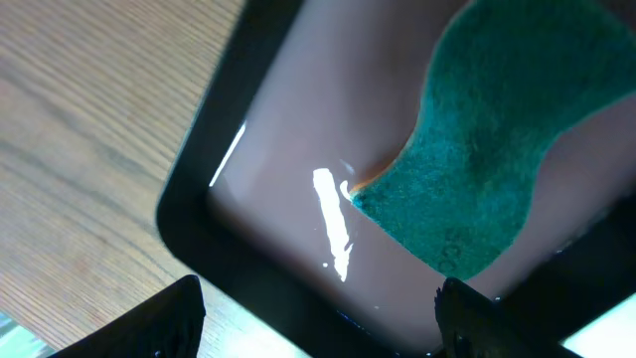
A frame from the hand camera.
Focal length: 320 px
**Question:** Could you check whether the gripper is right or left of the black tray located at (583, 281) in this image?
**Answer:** left

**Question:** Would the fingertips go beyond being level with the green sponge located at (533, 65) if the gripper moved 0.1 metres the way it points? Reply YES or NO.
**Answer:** YES.

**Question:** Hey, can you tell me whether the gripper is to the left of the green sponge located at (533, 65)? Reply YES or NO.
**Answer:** YES.

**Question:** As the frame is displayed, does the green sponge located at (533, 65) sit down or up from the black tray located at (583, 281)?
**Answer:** up

